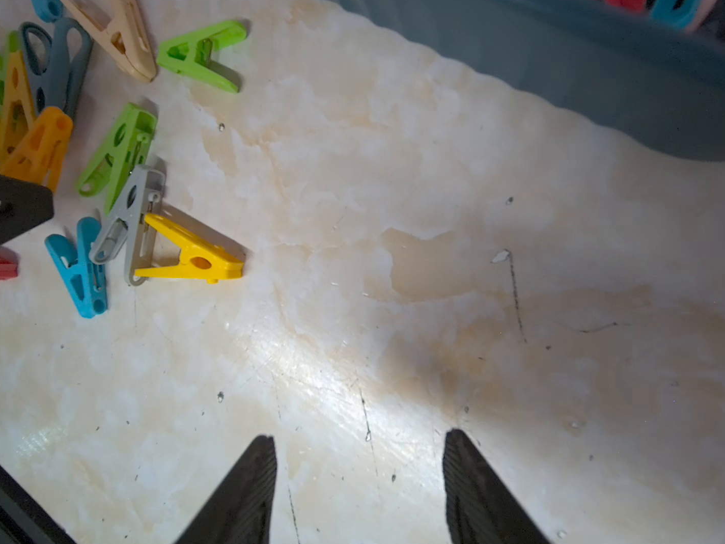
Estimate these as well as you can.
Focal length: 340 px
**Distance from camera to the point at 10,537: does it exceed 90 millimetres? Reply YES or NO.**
YES

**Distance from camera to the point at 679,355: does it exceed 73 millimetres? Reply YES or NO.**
YES

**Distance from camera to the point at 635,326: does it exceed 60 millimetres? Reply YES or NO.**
YES

